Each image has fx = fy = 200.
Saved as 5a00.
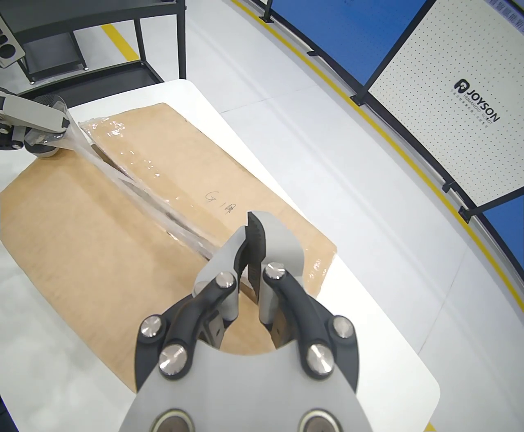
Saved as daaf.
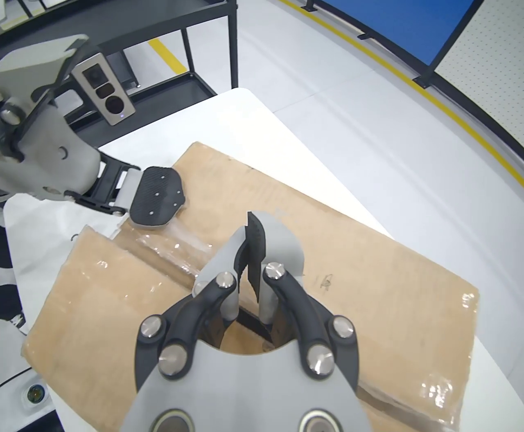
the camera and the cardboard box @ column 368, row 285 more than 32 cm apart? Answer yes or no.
no
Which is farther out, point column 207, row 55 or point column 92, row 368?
point column 207, row 55
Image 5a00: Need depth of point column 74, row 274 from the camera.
17.7 cm
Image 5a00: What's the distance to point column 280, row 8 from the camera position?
173.3 cm
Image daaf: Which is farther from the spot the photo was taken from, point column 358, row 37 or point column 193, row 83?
point column 358, row 37
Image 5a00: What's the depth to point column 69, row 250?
18.3 cm
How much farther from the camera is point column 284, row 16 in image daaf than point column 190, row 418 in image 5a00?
159.3 cm
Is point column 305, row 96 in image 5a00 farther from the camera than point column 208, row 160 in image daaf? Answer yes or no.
yes
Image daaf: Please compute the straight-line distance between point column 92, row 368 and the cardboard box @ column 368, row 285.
21.6 cm
